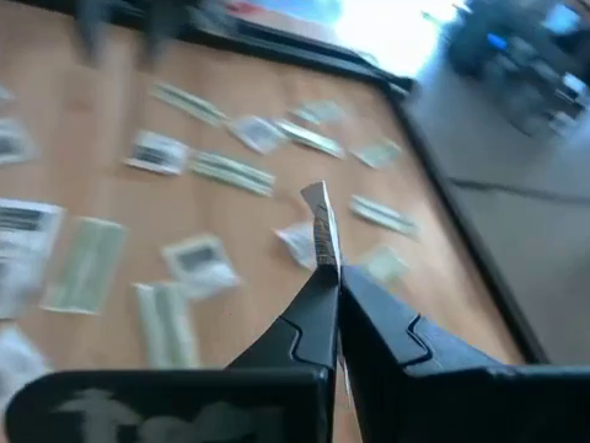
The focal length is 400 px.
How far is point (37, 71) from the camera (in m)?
0.44
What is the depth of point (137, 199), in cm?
38.7
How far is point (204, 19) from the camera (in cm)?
60.8
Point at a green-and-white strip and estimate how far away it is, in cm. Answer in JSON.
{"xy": [76, 295], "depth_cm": 31.1}
